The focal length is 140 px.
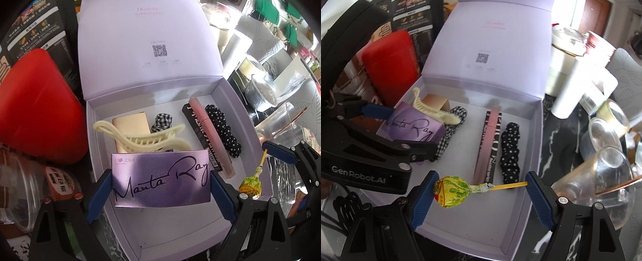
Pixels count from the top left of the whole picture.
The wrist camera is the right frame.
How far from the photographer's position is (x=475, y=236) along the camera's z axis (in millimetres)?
138

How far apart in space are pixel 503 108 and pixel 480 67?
82 mm

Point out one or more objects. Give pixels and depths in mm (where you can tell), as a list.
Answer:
- polka-dot scrunchie (510, 152): 180 mm
- open lilac gift box (538, 139): 163 mm
- tipped clear cup (596, 183)
- yellow lollipop (452, 190): 89 mm
- pink tube (487, 144): 180 mm
- red case (390, 66): 169 mm

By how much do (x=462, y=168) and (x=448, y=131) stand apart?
5.9 cm

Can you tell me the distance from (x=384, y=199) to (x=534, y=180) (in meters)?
0.21

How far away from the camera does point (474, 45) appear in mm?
209

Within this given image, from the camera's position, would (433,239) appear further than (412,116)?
No

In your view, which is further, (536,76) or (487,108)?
(487,108)

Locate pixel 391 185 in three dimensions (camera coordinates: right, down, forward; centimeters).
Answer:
(-5.3, 3.2, 6.3)

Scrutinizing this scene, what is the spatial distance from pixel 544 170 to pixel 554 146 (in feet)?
0.17

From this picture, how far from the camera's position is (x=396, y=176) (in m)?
0.06

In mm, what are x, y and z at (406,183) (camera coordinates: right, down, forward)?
(-46, 31, 69)

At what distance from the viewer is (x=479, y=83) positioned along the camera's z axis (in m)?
0.21

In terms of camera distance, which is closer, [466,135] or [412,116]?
[412,116]

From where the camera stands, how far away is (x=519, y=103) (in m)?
0.22

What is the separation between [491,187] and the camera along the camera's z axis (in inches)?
4.00

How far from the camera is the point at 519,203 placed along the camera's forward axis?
0.14 meters

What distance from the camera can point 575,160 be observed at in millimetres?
199
